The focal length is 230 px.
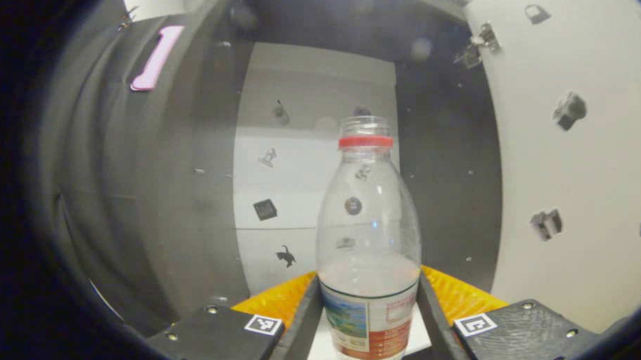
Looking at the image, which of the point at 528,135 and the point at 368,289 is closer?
the point at 368,289

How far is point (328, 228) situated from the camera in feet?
0.381

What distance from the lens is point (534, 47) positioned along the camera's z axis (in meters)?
0.123

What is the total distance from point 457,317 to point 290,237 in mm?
369

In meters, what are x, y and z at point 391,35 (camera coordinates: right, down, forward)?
(0.128, -0.336, 0.349)

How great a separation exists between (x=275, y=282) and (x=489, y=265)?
0.384 meters

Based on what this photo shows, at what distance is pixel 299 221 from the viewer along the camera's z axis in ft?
1.379

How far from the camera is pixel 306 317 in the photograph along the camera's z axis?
0.309ft

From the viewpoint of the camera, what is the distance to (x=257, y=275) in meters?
0.403

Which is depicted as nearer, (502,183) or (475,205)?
(502,183)

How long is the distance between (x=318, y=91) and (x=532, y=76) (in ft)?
1.321

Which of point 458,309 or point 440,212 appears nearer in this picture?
point 458,309

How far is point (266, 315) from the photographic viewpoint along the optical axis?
0.090 metres

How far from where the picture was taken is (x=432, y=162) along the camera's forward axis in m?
0.366

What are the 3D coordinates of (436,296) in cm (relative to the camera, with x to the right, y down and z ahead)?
(5.5, 7.2, 9.1)

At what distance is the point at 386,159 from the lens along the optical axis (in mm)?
115

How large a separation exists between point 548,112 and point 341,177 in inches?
9.67
